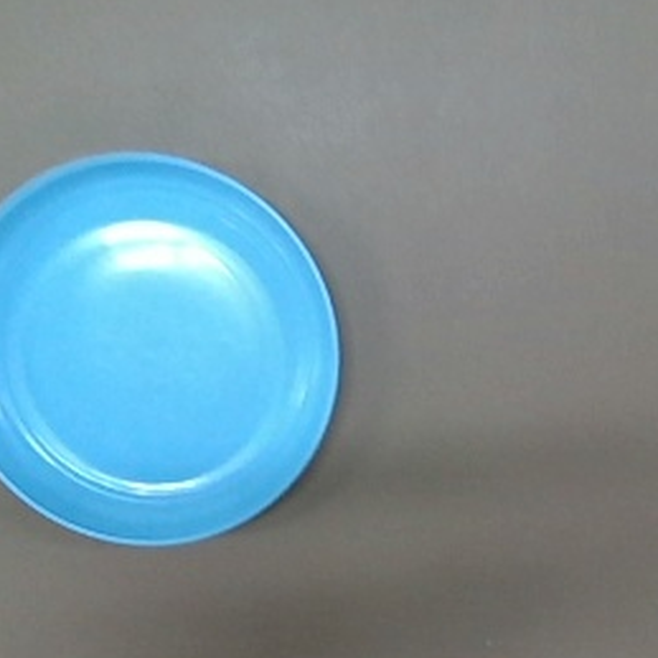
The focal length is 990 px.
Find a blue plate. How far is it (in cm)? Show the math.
Position in the image: (143, 329)
Endpoints: (6, 483), (275, 214)
Apparent size = √((275 − 6)² + (483 − 214)²) = 380 px
Physical size ≈ 19.6 cm
Depth = focal length × physical size ÷ apparent size = 990 × 19.6 ÷ 380 = 51.1 cm
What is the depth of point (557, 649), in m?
0.560
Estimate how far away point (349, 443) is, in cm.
53.2
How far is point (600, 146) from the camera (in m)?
0.504
